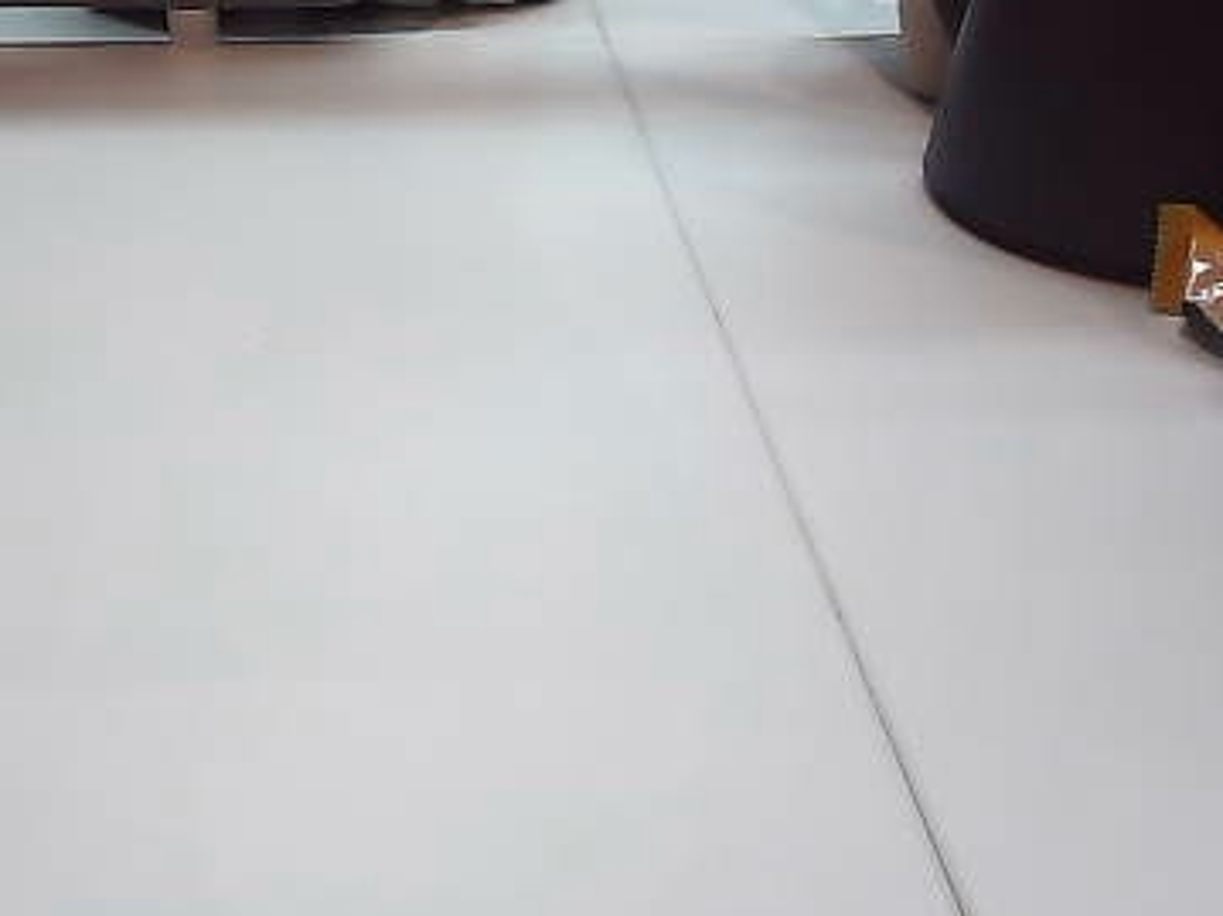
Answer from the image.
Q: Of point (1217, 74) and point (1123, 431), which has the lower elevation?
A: point (1123, 431)
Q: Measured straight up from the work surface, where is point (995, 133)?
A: approx. 36 millimetres
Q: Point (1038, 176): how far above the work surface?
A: approx. 29 millimetres
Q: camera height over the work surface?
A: approx. 224 millimetres
